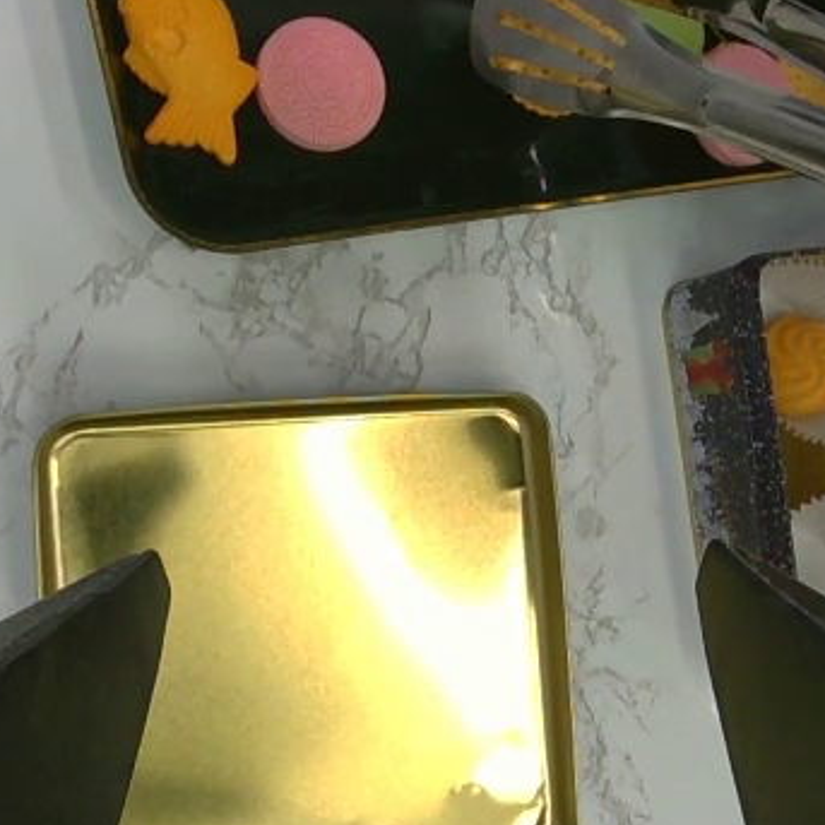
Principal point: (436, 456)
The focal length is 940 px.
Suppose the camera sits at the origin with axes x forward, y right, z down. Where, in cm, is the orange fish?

29.5, -7.9, -12.7

